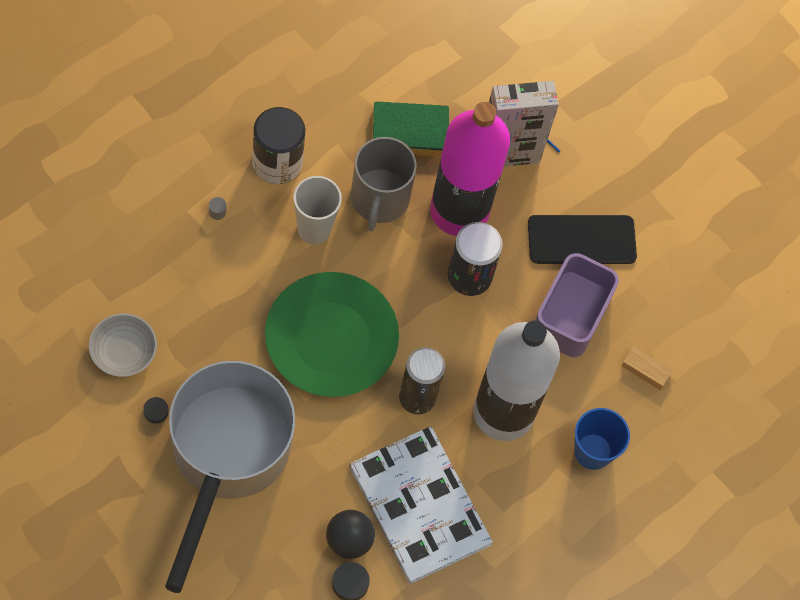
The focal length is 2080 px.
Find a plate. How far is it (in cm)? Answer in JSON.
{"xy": [332, 334], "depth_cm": 297.1}
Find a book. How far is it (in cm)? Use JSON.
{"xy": [420, 504], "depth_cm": 287.3}
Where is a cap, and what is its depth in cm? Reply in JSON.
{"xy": [155, 410], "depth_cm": 289.7}
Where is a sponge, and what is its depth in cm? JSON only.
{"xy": [412, 125], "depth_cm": 308.1}
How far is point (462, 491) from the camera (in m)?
2.885
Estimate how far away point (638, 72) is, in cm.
317.8
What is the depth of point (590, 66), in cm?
317.6
